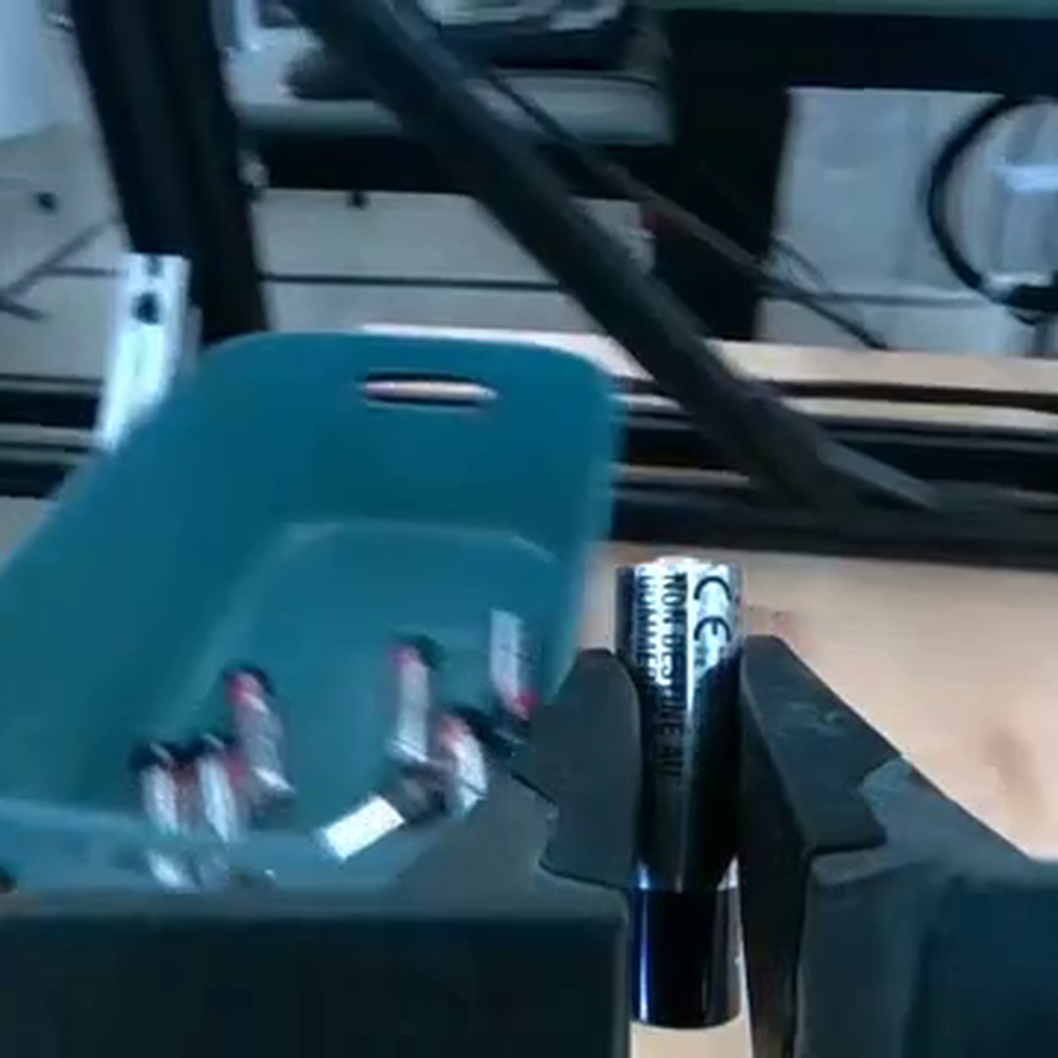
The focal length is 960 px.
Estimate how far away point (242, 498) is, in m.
0.338
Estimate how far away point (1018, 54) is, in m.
0.605
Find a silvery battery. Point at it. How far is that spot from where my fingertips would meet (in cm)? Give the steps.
Where the fingertips would meet: at (638, 696), depth: about 10.9 cm
Silvery battery: at (674, 621), depth: about 10.3 cm
Forward = object depth - fingertip depth = 10.3 - 10.9 = -0.6 cm
Right of the fingertips: about 0.3 cm
Down from the fingertips: about -0.9 cm
Straight-line distance = sqrt(forward^2 + right^2 + down^2) = sqrt((-0.6)^2 + 0.3^2 + (-0.9)^2) = 1.1 cm
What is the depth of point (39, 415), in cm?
42.4
